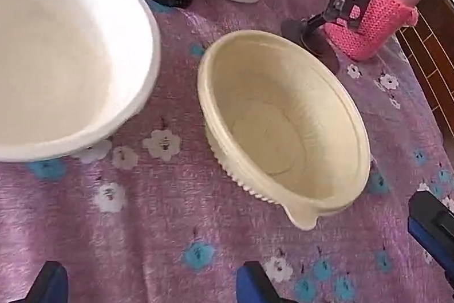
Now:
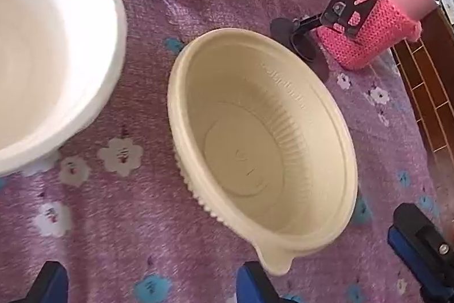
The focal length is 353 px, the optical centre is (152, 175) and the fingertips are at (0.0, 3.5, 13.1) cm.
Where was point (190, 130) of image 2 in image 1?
[221, 118]
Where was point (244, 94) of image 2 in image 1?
[263, 87]
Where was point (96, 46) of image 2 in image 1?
[134, 54]
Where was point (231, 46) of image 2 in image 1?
[246, 45]
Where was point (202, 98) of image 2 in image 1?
[228, 92]
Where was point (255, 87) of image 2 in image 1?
[271, 80]
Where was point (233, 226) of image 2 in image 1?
[264, 197]
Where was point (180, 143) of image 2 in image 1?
[213, 130]
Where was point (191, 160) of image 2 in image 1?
[223, 143]
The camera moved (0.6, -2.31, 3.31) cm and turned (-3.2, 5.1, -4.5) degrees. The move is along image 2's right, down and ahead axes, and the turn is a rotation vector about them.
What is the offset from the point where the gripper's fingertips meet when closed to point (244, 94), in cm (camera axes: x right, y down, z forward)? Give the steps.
Match in image 1: (263, 87)
Lens distortion: too large to triangulate
Estimated depth ≈ 24.8 cm
Right of the camera ≈ 6.7 cm
Down from the camera ≈ -5.9 cm
From the fingertips = (right, down, depth) - fingertips = (6.7, -5.9, 24.8) - (0.0, 3.5, 13.1) = (6.7, -9.4, 11.7) cm
Is that point where the fingertips would close? no
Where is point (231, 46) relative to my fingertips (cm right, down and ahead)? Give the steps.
Match in image 1: (246, 45)
Lens distortion: too large to triangulate
Estimated depth ≈ 21.1 cm
Right of the camera ≈ 5.0 cm
Down from the camera ≈ -8.3 cm
From the fingertips = (right, down, depth) - fingertips = (5.0, -8.3, 21.1) - (0.0, 3.5, 13.1) = (5.0, -11.8, 8.0) cm
Is that point where the fingertips would close? no
